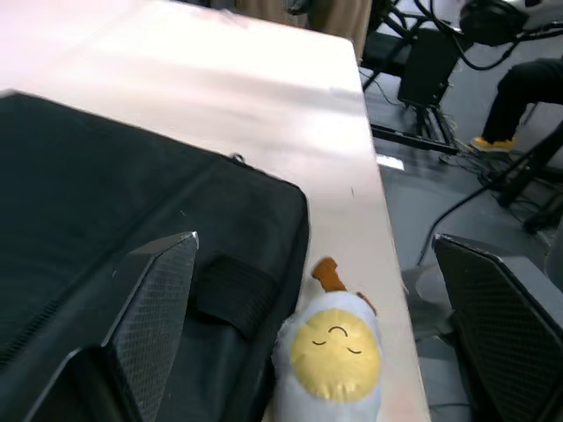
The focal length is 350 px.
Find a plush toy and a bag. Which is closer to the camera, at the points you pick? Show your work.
Plush toy: pixel (327, 352), depth: about 15.9 cm
Bag: pixel (120, 329), depth: about 5.9 cm
Depths: 5.9 < 15.9
Closer: bag
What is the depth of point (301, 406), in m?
0.152
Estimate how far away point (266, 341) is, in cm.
17.3
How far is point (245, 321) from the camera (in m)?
0.174
